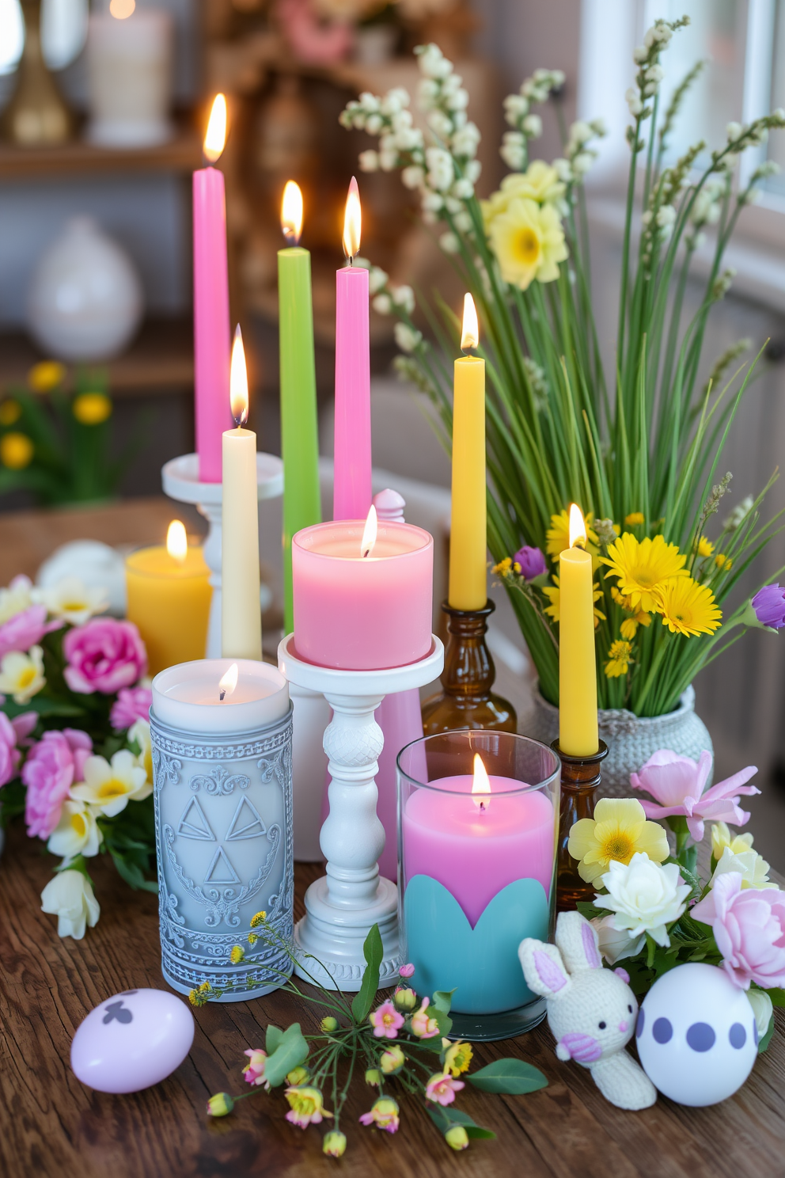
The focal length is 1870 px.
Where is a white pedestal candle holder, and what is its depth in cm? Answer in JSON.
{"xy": [352, 821], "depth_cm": 96.2}
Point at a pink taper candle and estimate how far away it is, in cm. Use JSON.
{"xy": [210, 299], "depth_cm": 109.8}
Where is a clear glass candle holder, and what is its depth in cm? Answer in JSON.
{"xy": [478, 871], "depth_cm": 90.2}
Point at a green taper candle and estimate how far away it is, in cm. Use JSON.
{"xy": [296, 389], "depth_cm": 103.5}
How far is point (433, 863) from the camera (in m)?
0.908
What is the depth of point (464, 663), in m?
1.032
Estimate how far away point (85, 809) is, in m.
1.049
